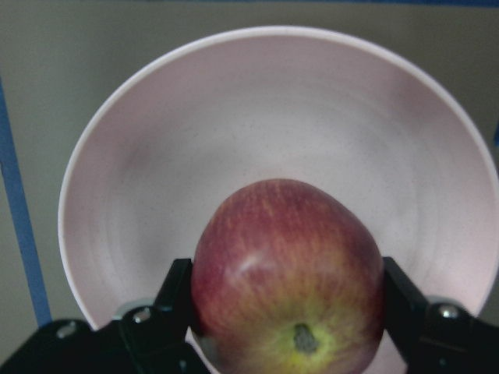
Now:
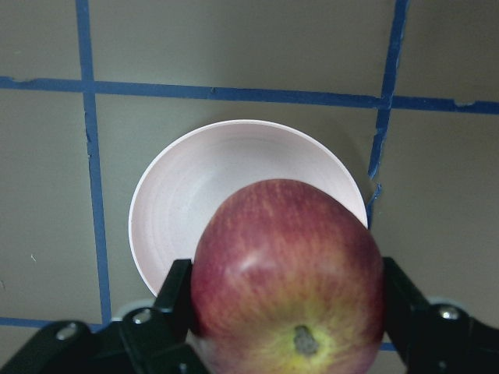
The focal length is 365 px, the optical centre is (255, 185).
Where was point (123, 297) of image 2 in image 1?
hidden
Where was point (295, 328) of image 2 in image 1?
moved
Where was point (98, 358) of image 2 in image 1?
on the gripper
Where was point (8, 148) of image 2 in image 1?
out of view
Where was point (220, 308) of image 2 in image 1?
moved
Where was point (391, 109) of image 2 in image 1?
out of view
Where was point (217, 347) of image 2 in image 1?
moved
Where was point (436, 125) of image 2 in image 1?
out of view
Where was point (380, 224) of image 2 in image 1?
out of view
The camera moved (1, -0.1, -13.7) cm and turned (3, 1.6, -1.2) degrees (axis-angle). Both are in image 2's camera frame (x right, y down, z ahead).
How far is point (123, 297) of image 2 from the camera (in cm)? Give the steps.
Same point in image 1: hidden, so can't triangulate
Depth ≈ 35.4 cm
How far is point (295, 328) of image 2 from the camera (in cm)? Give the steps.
Same point in image 1: it moved, so can't triangulate
Depth ≈ 11.2 cm
